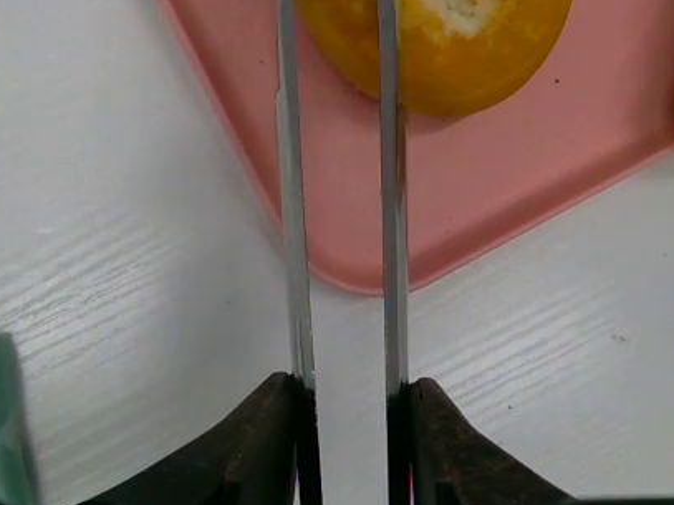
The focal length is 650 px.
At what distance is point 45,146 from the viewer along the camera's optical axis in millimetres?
190

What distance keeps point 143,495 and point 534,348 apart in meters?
0.170

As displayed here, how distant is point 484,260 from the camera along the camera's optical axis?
214mm

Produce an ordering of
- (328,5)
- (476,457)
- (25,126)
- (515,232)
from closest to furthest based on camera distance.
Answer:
1. (476,457)
2. (328,5)
3. (25,126)
4. (515,232)

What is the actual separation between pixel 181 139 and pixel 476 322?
0.109 meters

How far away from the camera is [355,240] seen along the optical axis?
205mm

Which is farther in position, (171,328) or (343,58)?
(171,328)

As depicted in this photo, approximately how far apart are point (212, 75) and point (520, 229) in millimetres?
106

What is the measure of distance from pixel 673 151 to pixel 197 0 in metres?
0.160

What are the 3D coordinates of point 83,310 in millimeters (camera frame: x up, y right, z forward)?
(-17, -74, 193)

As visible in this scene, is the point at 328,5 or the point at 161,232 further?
the point at 161,232

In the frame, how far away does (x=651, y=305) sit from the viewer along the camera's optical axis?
8.92 inches

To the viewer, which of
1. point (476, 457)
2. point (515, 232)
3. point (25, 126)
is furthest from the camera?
point (515, 232)

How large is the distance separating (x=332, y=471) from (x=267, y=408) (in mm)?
95

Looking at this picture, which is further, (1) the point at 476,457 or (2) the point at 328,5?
(2) the point at 328,5

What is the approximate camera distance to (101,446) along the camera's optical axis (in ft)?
0.639

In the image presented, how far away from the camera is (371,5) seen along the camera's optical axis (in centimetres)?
16.4

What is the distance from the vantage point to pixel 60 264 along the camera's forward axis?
0.191 meters

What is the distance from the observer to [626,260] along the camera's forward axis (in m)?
0.224

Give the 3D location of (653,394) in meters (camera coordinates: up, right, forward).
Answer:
(-0.052, 0.117, 0.228)

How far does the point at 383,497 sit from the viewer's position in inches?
8.32

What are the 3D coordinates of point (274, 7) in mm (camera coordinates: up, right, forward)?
(71, -18, 198)
